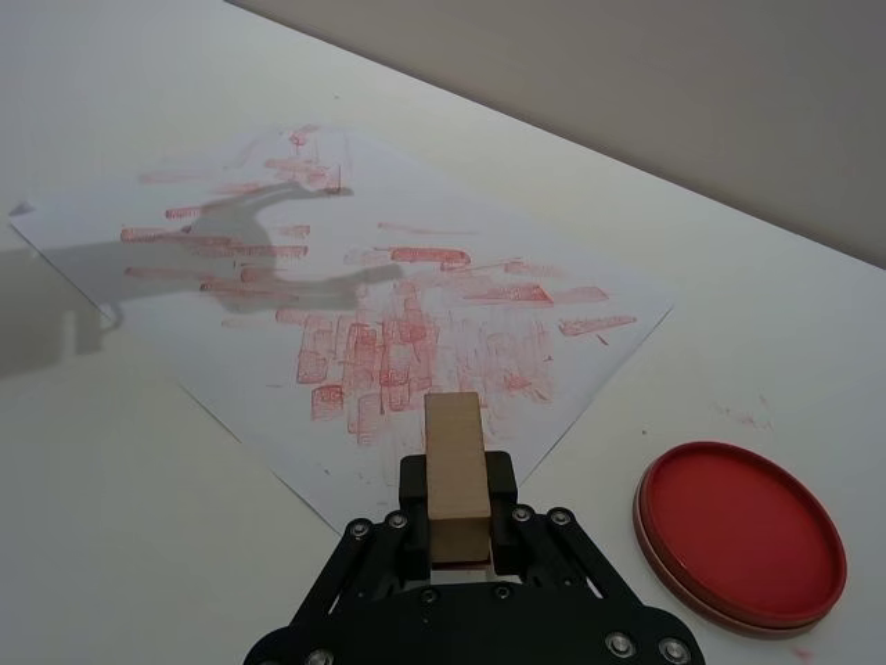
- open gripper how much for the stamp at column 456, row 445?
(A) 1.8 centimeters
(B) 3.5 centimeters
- (A)
